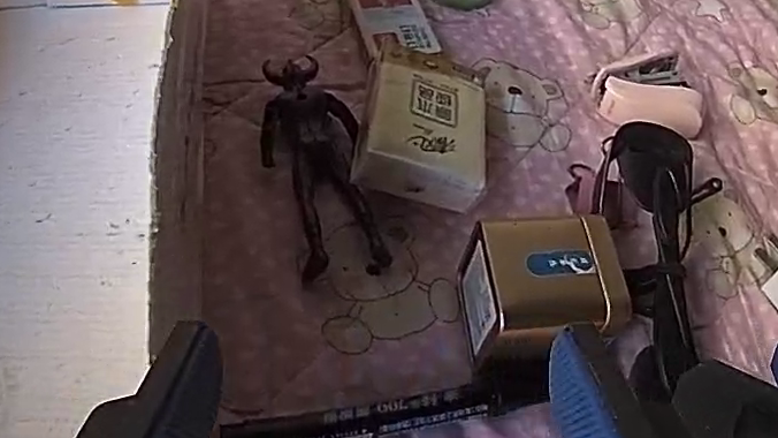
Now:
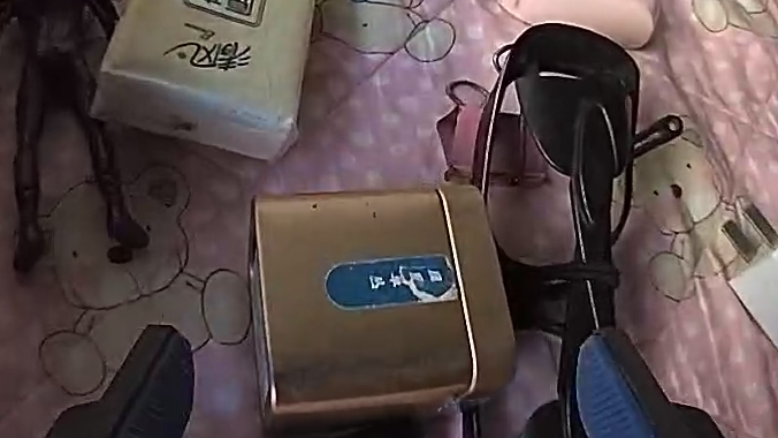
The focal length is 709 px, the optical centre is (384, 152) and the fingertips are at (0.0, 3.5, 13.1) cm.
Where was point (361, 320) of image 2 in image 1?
[546, 283]
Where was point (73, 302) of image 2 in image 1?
[346, 297]
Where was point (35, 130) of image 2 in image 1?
[309, 191]
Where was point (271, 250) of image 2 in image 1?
[494, 246]
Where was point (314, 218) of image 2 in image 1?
[515, 229]
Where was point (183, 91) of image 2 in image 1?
[419, 166]
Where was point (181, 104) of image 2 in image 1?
[416, 175]
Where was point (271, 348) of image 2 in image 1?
[498, 298]
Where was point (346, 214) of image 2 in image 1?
[532, 227]
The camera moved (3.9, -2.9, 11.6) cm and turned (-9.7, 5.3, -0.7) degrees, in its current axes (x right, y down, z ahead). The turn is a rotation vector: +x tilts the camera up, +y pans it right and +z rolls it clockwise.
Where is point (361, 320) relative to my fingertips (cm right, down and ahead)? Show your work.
Match in image 1: (546, 283)
Lens distortion: small
Corrected for the turn = (546, 283) rotated by (9.7, -5.3, 0.7) degrees = (475, 162)
Shift in y = 162 - 320 = -158 px
Pixels from centre = 162 - 152 = 10 px
Depth = (focal length * move down - pixels from centre * move ahead) / shift = (709 * (-2.9) - 10 * 11.6) / (-158) = (-2056.1 - 116) / (-158) = -2172.1 / (-158) = 13.7 cm
Right of the camera = (x - centre x) * depth / focal length = (361 - 384) * 13.7 / 709 = -0.4 cm
Down from the camera = (y - centre y) * depth / focal length = (320 - 152) * 13.7 / 709 = 3.2 cm
Offset = (right, down, depth) - fingertips = (-0.4, 3.2, 13.7) - (0.0, 3.5, 13.1) = (-0.4, -0.3, 0.6) cm
Would the fingertips close on that exact spot? maybe
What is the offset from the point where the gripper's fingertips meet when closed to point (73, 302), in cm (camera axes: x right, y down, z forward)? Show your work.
Match in image 1: (346, 297)
Lens distortion: too large to triangulate
Depth by eye: about 17.0 cm
Right of the camera: about -8.1 cm
Down from the camera: about 3.9 cm
Offset = (right, down, depth) - fingertips = (-8.1, 3.9, 17.0) - (0.0, 3.5, 13.1) = (-8.1, 0.4, 3.9) cm
Would the fingertips close on that exact spot? no
